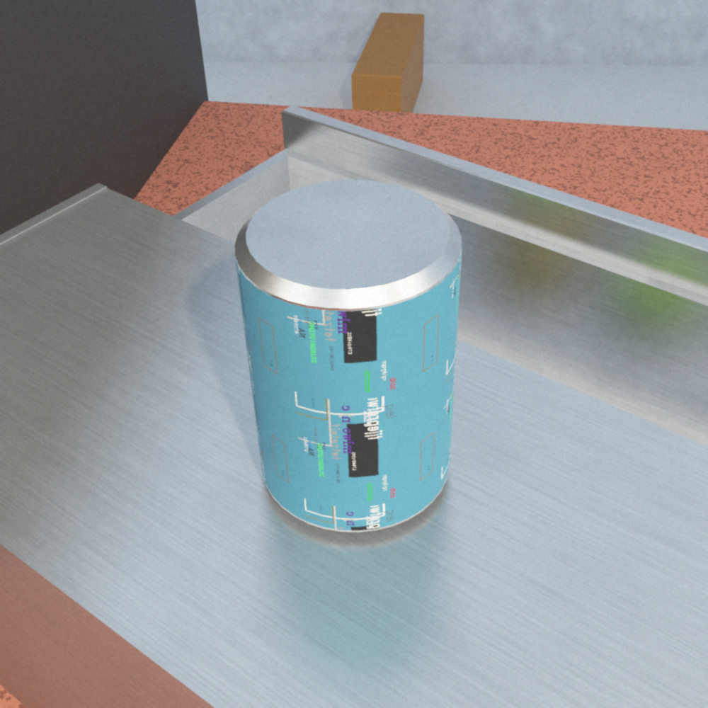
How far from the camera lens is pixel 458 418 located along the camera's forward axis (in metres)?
0.396

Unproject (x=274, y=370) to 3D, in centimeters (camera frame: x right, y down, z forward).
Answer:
(-2.6, 0.5, 30.8)

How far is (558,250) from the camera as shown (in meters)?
0.558

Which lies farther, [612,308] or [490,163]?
[490,163]

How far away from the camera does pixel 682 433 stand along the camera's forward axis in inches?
22.47

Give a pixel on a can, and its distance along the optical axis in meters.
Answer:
[351, 349], 0.290 meters

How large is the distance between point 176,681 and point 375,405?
111 mm

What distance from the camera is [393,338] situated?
29.1cm

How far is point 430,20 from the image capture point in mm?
2998

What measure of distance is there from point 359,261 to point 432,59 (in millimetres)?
2947

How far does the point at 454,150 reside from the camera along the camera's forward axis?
3.044 ft

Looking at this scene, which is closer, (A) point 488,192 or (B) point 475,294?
(A) point 488,192

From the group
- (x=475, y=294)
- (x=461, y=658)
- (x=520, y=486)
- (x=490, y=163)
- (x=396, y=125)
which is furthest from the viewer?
(x=396, y=125)

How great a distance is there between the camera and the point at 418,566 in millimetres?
337

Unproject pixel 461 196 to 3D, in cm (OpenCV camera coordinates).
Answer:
(6.7, -9.8, 59.0)

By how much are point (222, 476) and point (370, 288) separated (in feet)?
0.420

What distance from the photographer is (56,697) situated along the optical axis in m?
0.425

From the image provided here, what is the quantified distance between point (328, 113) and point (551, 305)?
49.6 centimetres
